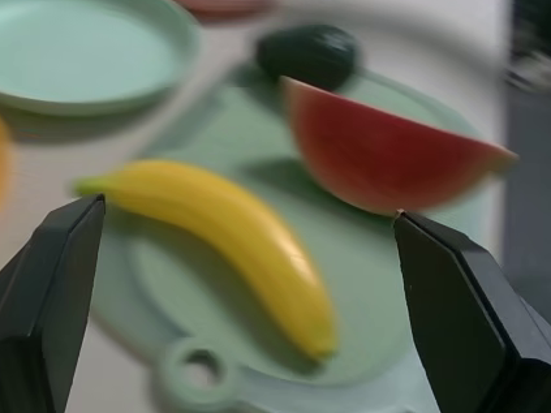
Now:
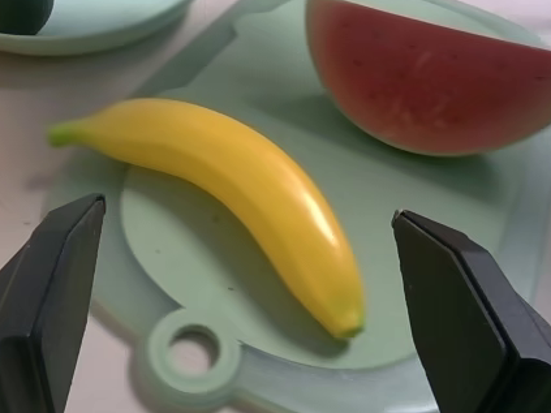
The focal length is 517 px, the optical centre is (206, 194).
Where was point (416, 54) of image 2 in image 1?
[374, 133]
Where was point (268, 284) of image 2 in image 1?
[259, 317]
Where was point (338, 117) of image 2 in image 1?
[309, 180]
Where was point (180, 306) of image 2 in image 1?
[187, 335]
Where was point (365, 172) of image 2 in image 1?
[333, 226]
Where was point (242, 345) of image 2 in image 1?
[240, 366]
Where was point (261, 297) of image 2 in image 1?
[253, 328]
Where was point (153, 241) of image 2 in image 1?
[161, 280]
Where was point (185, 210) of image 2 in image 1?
[187, 255]
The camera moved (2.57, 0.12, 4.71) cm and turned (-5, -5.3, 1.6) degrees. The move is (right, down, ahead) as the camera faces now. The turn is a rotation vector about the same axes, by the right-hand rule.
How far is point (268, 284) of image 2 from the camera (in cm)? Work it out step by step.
Match in image 1: (259, 317)
Lens distortion: small
With the camera's turn undone = (259, 317) rotated by (5, 5.3, -1.6) degrees = (309, 269)
Disparity in x = 309 - 268 = 41 px
Pixels from centre = 309 - 206 = 103 px
Depth = (focal length * move right - pixels from centre * move ahead) / disparity = (517 * 2.57 - 103 * 4.71) / 41 = (1328.69 - 485.13) / 41 = 843.56 / 41 = 20.6 cm
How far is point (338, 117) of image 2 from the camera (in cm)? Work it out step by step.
Match in image 1: (309, 180)
Lens distortion: small
With the camera's turn undone = (309, 180) rotated by (5, 5.3, -1.6) degrees = (360, 130)
Disparity in x = 360 - 338 = 22 px
Pixels from centre = 360 - 206 = 154 px
Depth = (focal length * move right - pixels from centre * move ahead) / disparity = (517 * 2.57 - 154 * 4.71) / 22 = (1328.69 - 725.34) / 22 = 603.35 / 22 = 27.4 cm
